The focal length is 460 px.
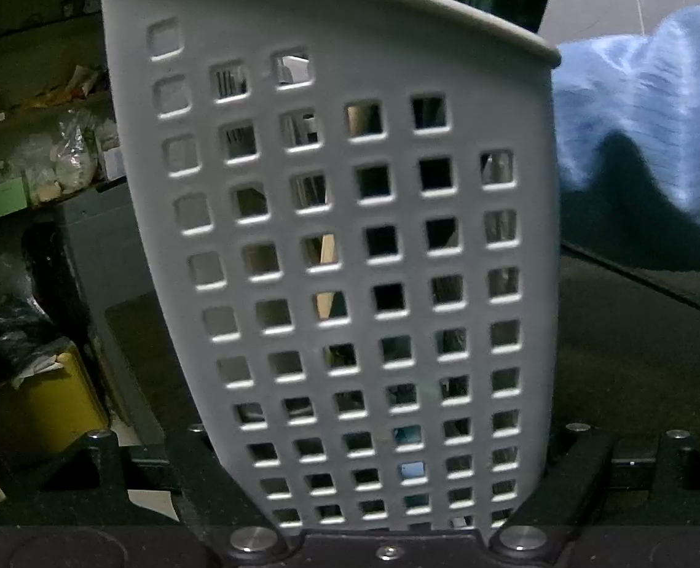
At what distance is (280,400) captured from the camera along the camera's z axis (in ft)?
0.26

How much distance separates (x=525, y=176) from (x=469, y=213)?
0.035 ft

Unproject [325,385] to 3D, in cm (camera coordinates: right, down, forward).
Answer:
(-0.4, 1.7, 7.7)

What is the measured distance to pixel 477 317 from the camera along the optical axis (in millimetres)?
74

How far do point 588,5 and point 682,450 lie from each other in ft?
1.69

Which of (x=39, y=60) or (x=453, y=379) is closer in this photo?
(x=453, y=379)

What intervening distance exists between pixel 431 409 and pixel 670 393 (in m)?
0.18

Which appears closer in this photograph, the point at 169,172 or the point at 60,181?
the point at 169,172

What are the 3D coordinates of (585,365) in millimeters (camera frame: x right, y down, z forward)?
(131, 45, 230)

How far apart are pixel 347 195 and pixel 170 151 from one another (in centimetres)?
2.9

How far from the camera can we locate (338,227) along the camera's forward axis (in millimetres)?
69

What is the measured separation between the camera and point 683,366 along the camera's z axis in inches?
7.92

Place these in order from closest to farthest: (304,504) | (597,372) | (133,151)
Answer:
(133,151)
(304,504)
(597,372)

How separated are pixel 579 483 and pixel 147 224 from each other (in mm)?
85

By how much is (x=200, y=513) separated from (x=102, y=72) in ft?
6.77

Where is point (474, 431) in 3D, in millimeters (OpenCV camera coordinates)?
(23, 28, 80)

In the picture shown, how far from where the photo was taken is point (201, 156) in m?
0.07

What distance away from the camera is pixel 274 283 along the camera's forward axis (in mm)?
72

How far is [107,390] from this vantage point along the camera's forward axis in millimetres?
1462

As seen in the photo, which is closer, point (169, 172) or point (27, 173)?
point (169, 172)

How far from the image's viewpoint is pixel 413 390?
8.0 centimetres

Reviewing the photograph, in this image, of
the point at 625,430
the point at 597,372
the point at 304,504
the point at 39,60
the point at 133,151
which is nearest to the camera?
the point at 133,151

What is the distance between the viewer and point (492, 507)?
0.280 feet
